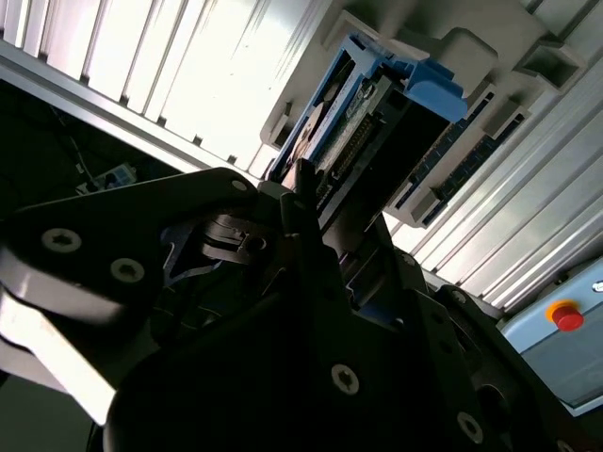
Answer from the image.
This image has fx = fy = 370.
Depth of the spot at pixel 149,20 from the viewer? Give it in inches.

13.0 in

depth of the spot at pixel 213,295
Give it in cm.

156.1 cm

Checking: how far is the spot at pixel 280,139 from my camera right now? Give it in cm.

37.2 cm

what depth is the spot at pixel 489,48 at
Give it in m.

0.202 m

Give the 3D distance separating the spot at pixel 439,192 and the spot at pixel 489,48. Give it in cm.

20.4 cm

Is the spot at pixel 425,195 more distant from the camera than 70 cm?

No

